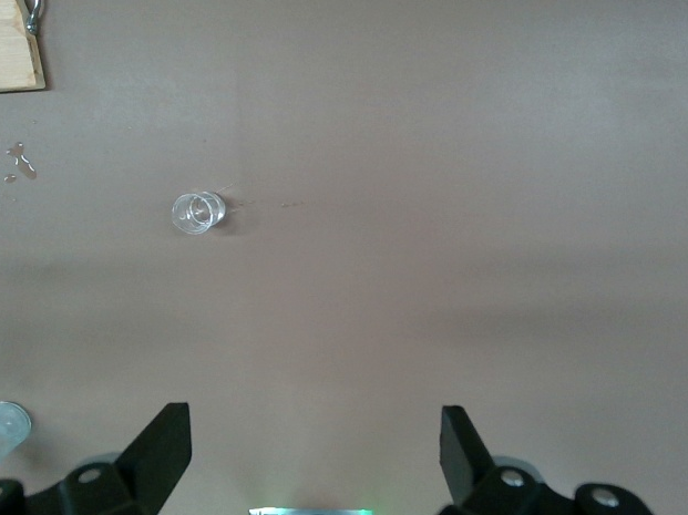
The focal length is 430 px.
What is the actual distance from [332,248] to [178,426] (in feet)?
1.460

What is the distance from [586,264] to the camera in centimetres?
57.6

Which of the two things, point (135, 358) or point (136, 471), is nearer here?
point (136, 471)

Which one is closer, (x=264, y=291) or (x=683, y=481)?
(x=264, y=291)

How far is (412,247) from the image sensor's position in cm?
57.5

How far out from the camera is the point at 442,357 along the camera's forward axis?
0.612m

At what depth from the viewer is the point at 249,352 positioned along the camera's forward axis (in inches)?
24.30

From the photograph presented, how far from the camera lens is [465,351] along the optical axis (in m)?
0.609

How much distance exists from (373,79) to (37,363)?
62.5 cm

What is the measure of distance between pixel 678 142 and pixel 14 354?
0.956 metres

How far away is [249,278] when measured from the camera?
1.939 ft

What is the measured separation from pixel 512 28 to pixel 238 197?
39.7cm

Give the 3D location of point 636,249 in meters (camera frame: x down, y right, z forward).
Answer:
(-0.010, 0.394, 0.569)

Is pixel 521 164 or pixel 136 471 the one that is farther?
pixel 521 164

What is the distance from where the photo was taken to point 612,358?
1.992 ft

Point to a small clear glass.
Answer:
(197,213)

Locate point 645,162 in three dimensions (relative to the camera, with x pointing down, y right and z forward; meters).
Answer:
(-0.122, 0.387, 0.543)

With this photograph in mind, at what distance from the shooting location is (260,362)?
62.0cm
